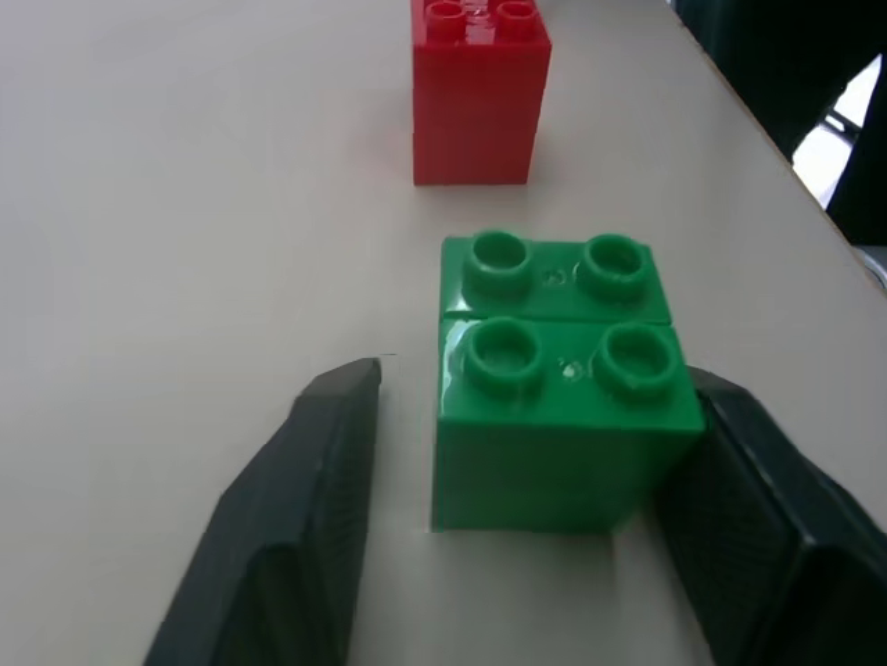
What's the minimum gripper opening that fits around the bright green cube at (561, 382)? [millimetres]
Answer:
32
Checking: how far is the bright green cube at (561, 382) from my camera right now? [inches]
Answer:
2.8
